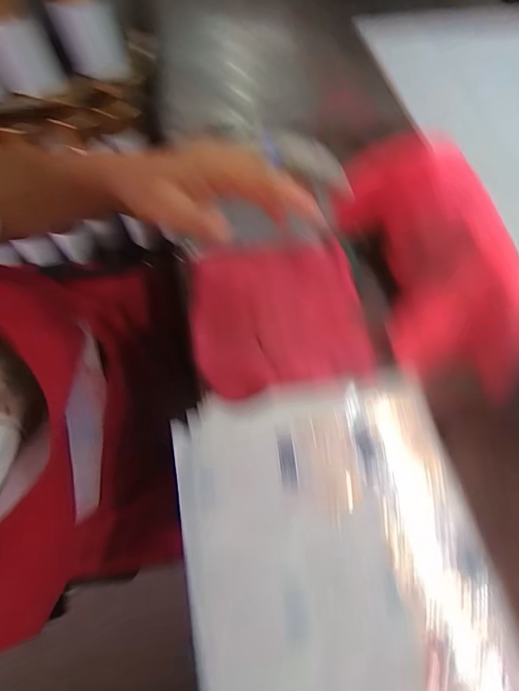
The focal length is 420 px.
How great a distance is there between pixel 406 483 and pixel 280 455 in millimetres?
114

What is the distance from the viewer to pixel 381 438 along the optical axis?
388mm

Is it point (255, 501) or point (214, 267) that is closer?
point (255, 501)

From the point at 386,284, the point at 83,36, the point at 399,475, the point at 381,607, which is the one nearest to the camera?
the point at 381,607

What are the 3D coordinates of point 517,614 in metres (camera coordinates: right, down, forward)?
(0.197, 0.204, 0.326)

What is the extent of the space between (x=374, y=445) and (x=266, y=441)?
98 mm

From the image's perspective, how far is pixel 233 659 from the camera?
31.8 cm

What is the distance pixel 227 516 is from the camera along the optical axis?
36.3cm

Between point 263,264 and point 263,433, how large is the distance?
0.514ft

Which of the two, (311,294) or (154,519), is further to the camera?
(154,519)

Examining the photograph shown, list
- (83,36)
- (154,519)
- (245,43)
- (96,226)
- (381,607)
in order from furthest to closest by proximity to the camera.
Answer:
(96,226), (245,43), (83,36), (154,519), (381,607)

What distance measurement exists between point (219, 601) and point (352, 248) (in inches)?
13.95

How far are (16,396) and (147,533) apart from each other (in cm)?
27.3

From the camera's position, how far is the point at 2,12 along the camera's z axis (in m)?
0.54

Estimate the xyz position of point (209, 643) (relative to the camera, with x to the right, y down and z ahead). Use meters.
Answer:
(-0.036, 0.216, 0.324)

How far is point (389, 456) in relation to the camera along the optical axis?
0.38 m

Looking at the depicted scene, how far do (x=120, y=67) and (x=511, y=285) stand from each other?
0.66 metres

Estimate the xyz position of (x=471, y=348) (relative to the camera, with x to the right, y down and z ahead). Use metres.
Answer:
(0.174, 0.002, 0.339)

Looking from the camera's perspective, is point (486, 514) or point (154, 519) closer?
point (486, 514)

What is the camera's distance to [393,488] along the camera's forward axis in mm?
374

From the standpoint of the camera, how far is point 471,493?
36.5 cm

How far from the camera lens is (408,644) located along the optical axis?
323mm

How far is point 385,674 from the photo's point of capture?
1.033 feet
